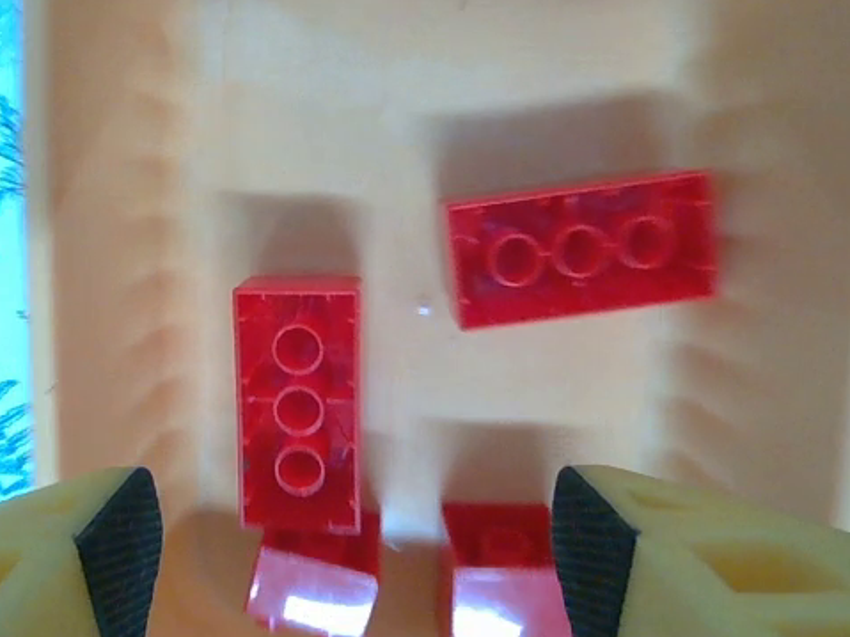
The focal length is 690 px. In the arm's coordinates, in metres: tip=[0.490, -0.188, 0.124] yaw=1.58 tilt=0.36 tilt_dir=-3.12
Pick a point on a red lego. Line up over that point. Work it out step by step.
Red lego: at (621, 243)
Spot straight below the gripper: (353, 356)
Error right in the picture ≈ 0.065 m
Error up in the picture ≈ 0.026 m
Picture right, in the arm's axes = (cos(yaw), sin(yaw)) = (cos(1.58), sin(1.58)) = (-0.009, 1.000)
Picture up, in the arm's axes = (-sin(yaw), cos(yaw)) = (-1.000, -0.009)
Move = error right · picture right + error up · picture up = 0.065 · (-0.009, 1.000) + 0.026 · (-1.000, -0.009) = (-0.027, 0.065) m
New position = tip + move = (0.490, -0.188) + (-0.027, 0.065) = (0.463, -0.123) m
Distance to move = √((-0.027)² + 0.065²) = 0.070 m
Lined up before moving (within 0.02 m)? 0.070 ≥ 0.02, so no
